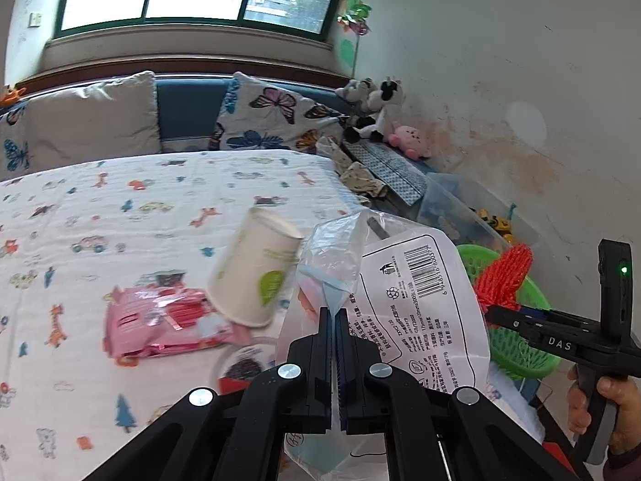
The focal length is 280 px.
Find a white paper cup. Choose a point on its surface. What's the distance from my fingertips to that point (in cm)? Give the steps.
Where the fingertips would meet: at (327, 319), depth ≈ 13.1 cm
White paper cup: at (244, 286), depth ≈ 21.4 cm
Forward = object depth − fingertip depth = 21.4 − 13.1 = 8.3 cm
Right of the fingertips ≈ -6.6 cm
Down from the fingertips ≈ -0.3 cm
Total distance = √(forward² + right² + down²) = √(8.3² + (-6.6)² + (-0.3)²) = 10.6 cm
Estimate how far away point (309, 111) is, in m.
1.166
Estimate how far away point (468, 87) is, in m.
0.973
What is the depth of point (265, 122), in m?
1.074
